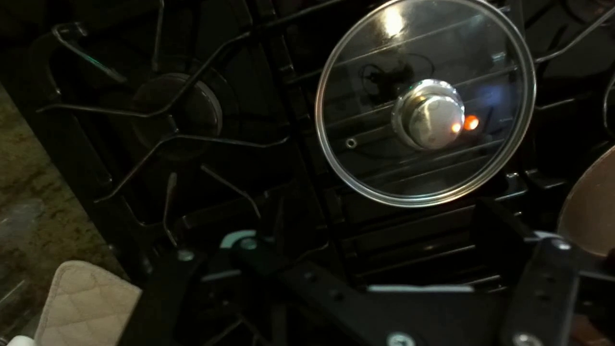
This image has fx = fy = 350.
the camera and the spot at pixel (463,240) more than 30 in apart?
No

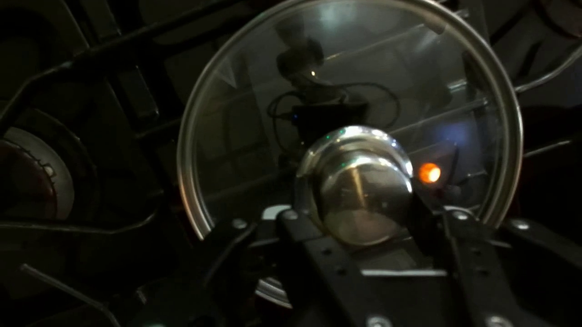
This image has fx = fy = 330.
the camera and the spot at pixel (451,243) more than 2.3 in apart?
Yes

